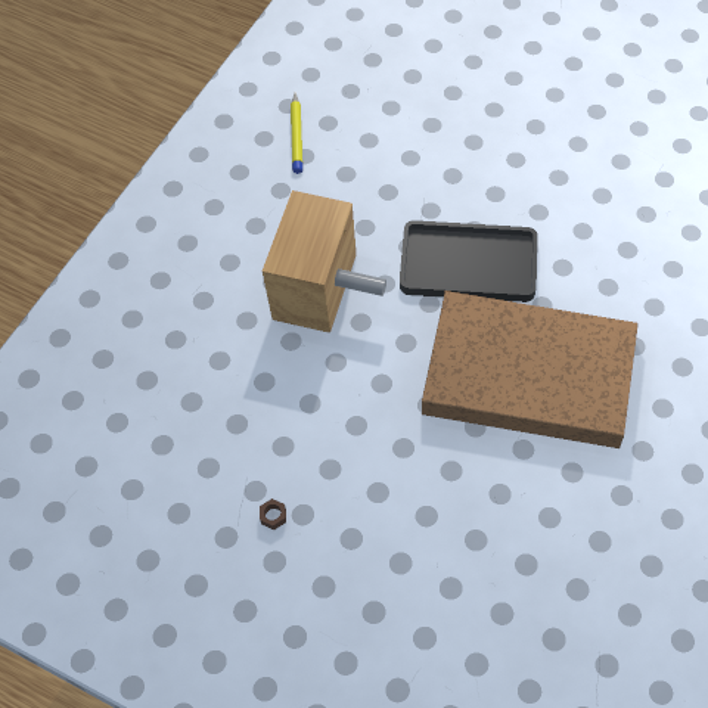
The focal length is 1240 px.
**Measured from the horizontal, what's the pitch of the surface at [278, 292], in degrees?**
approximately 90°

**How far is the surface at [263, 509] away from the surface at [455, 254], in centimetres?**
approximately 28.0cm

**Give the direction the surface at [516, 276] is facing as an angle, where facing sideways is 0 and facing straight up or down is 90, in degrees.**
approximately 90°

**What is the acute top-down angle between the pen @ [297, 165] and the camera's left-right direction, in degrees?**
approximately 87°

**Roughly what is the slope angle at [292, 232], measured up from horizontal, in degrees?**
approximately 0°

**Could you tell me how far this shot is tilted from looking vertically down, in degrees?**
approximately 28°

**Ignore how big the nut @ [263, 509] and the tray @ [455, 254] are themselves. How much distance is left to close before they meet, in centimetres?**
approximately 21.4cm

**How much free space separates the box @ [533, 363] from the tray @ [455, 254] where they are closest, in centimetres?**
approximately 0.9cm

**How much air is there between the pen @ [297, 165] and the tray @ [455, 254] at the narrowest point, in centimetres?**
approximately 11.1cm

